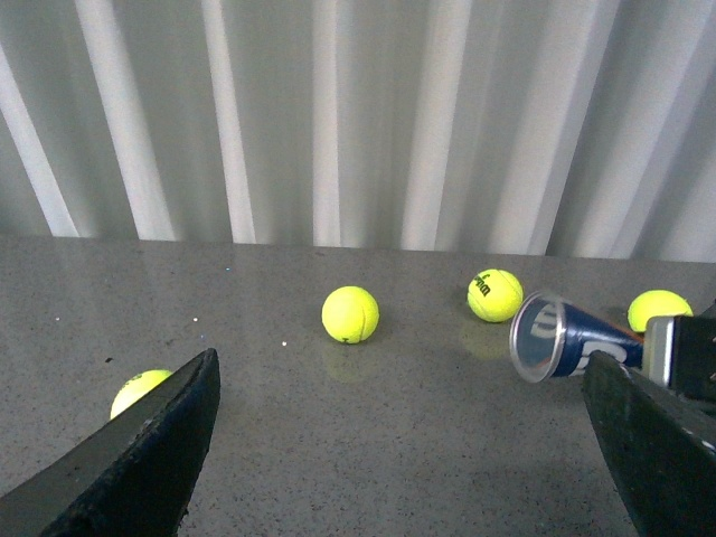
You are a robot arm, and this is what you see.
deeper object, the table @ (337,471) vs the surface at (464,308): the surface at (464,308)
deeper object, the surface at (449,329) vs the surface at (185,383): the surface at (449,329)
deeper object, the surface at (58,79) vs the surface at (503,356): the surface at (58,79)
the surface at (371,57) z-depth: 23.7 inches
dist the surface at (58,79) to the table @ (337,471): 25.7 inches
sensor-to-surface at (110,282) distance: 24.7 inches
